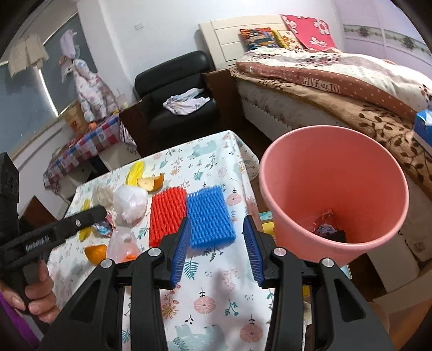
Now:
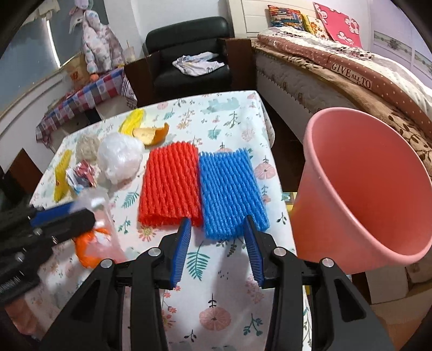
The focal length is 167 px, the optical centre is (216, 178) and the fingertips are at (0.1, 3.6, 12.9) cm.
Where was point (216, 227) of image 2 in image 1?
[199, 239]
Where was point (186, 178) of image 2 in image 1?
[178, 213]
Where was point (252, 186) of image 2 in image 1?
[223, 211]
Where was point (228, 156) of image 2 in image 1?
[207, 191]
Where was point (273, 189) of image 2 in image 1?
[239, 211]
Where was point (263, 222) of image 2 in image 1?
[231, 234]
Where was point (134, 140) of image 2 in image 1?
[139, 189]
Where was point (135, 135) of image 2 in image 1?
[139, 184]
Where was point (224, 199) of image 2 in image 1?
[204, 222]
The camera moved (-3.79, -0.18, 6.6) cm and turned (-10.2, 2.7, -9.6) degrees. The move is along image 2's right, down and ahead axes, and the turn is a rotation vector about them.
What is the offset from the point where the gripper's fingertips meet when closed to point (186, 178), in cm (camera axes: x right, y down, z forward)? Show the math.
In image 1: (178, 213)
Lens distortion: too large to triangulate
Depth ~ 15.7 cm
Right of the camera = (x - centre x) * depth / focal length = (186 - 216) * 15.7 / 167 = -2.8 cm
Down from the camera = (y - centre y) * depth / focal length = (178 - 178) * 15.7 / 167 = 0.0 cm
Offset = (right, down, depth) - fingertips = (-2.8, 0.0, 15.7) - (0.1, 3.6, 12.9) = (-2.9, -3.6, 2.8) cm
Would closing now pinch that exact spot? no
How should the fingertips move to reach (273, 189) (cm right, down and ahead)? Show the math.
In image 1: (239, 211)
Lens distortion: small
Without the rotation = (239, 211) rotated by (10.2, -2.7, 9.6) degrees = (227, 184)
Shift in x = 227 - 273 = -46 px
Pixels from centre = 227 - 216 = 11 px
Depth = (focal length * move right - pixels from centre * move ahead) / shift = (167 * (-3.79) - 11 * 6.6) / (-46) = (-632.93 - 72.6) / (-46) = -705.53 / (-46) = 15.3 cm
Right of the camera ~ 5.4 cm
Down from the camera ~ 1.1 cm
Offset = (right, down, depth) - fingertips = (5.4, 1.1, 15.3) - (0.1, 3.6, 12.9) = (5.3, -2.5, 2.4) cm
Would closing now pinch that exact spot? no
